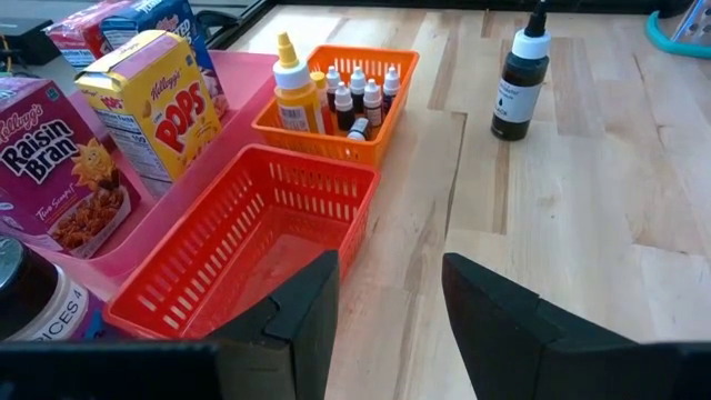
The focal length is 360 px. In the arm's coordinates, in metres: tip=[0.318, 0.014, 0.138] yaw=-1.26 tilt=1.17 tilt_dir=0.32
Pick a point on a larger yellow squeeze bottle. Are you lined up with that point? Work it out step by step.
Larger yellow squeeze bottle: pixel (294, 90)
Where the gripper would land if lowered straight down: below the image
Offset right in the image ~ -0.062 m
Offset up in the image ~ 0.200 m
Image right, in the arm's axes = (cos(yaw), sin(yaw)) = (cos(-1.26), sin(-1.26)) = (0.306, -0.952)
Image up, in the arm's axes = (-sin(yaw), cos(yaw)) = (0.952, 0.306)
Move = offset right * image right + offset up * image up = -0.062 * (0.306, -0.952) + 0.200 * (0.952, 0.306) = (0.171, 0.120) m
New position = tip + move = (0.318, 0.014) + (0.171, 0.120) = (0.489, 0.134) m
Distance to move = sqrt(0.171**2 + 0.120**2) = 0.209 m
Lined up (within 0.02 m)? 0.209 >= 0.02, so no
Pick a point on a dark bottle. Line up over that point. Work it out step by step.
Dark bottle: pixel (527, 59)
Where the gripper would land if lowered straight down: below the image
Offset right in the image ~ 0.126 m
Offset up in the image ~ 0.225 m
Image right, in the arm's axes = (cos(yaw), sin(yaw)) = (cos(-1.26), sin(-1.26)) = (0.306, -0.952)
Image up, in the arm's axes = (-sin(yaw), cos(yaw)) = (0.952, 0.306)
Move = offset right * image right + offset up * image up = 0.126 * (0.306, -0.952) + 0.225 * (0.952, 0.306) = (0.253, -0.051) m
New position = tip + move = (0.318, 0.014) + (0.253, -0.051) = (0.571, -0.037) m
Distance to move = sqrt(0.253**2 + (-0.051)**2) = 0.258 m
Lined up before the move (within 0.02 m)? 0.258 >= 0.02, so no
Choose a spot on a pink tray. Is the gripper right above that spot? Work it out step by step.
Pink tray: pixel (102, 271)
Where the gripper would land if lowered straight down: below the image
Offset right in the image ~ -0.164 m
Offset up in the image ~ 0.059 m
Image right, in the arm's axes = (cos(yaw), sin(yaw)) = (cos(-1.26), sin(-1.26)) = (0.306, -0.952)
Image up, in the arm's axes = (-sin(yaw), cos(yaw)) = (0.952, 0.306)
Move = offset right * image right + offset up * image up = -0.164 * (0.306, -0.952) + 0.059 * (0.952, 0.306) = (0.006, 0.174) m
New position = tip + move = (0.318, 0.014) + (0.006, 0.174) = (0.324, 0.188) m
Distance to move = sqrt(0.006**2 + 0.174**2) = 0.174 m
Lined up (within 0.02 m)? 0.174 >= 0.02, so no
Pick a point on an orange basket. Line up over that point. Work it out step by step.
Orange basket: pixel (280, 210)
Where the gripper would land if lowered straight down: below the image
Offset right in the image ~ -0.081 m
Offset up in the image ~ 0.153 m
Image right, in the arm's axes = (cos(yaw), sin(yaw)) = (cos(-1.26), sin(-1.26)) = (0.306, -0.952)
Image up, in the arm's axes = (-sin(yaw), cos(yaw)) = (0.952, 0.306)
Move = offset right * image right + offset up * image up = -0.081 * (0.306, -0.952) + 0.153 * (0.952, 0.306) = (0.121, 0.124) m
New position = tip + move = (0.318, 0.014) + (0.121, 0.124) = (0.439, 0.138) m
Distance to move = sqrt(0.121**2 + 0.124**2) = 0.173 m
Lined up before the move (within 0.02 m)? 0.173 >= 0.02, so no
